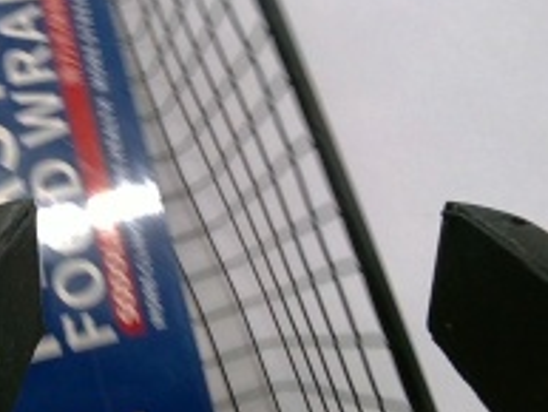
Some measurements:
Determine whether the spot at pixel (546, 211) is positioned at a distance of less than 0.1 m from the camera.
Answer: Nope
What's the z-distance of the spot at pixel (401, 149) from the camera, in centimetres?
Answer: Around 22.6 cm
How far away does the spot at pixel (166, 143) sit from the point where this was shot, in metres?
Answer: Around 0.203 m
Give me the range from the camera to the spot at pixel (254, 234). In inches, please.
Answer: Around 8.1 in
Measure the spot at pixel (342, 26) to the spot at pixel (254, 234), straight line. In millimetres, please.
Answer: Around 83 mm
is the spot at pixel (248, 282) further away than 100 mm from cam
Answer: Yep
